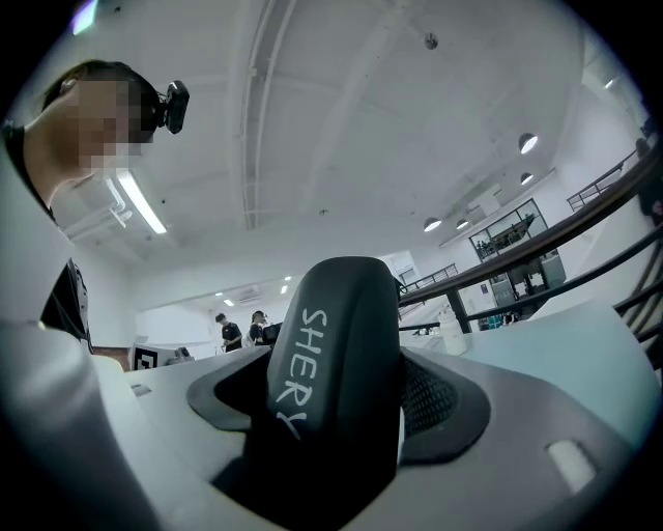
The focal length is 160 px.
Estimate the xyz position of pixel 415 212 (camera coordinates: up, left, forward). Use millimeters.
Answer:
(2167, -3227, 5285)

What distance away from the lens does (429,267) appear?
6.164 meters

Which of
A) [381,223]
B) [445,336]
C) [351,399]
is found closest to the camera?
[351,399]

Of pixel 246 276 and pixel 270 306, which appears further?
pixel 270 306

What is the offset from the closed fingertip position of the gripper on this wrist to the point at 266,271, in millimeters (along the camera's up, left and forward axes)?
(17, 1425, 3291)

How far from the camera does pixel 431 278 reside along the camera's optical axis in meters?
5.882

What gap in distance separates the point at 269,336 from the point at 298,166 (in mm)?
2873

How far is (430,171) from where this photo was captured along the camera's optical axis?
356.6cm

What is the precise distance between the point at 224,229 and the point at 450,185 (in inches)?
267.11

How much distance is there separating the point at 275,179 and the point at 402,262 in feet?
20.360

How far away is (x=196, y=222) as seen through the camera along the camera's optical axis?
257.3cm

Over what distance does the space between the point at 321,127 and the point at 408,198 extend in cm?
368.8

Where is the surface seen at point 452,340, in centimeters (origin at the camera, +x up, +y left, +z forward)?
(-26.5, -45.5, 46.9)

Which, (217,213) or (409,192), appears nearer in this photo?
(217,213)

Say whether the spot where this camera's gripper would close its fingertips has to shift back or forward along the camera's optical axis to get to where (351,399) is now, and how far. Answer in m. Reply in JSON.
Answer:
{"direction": "back", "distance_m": 0.034}

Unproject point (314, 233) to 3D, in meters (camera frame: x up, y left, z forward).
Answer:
(0.940, 0.416, 4.050)

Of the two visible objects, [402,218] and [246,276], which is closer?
[246,276]

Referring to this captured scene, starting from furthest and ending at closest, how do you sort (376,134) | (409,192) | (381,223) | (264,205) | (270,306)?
(270,306) → (381,223) → (409,192) → (264,205) → (376,134)

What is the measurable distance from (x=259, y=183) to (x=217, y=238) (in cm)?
157.7

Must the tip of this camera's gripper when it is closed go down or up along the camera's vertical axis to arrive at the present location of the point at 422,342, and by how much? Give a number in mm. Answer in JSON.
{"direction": "down", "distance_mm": 298}

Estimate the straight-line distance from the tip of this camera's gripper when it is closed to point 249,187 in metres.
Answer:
3.162

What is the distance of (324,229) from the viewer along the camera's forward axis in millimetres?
4194

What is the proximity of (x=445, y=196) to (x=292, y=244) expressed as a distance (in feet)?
18.383

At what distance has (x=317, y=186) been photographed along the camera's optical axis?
3242 millimetres

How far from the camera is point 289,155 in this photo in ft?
7.620

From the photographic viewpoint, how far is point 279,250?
360.9cm

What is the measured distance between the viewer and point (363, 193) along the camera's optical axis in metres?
3.936
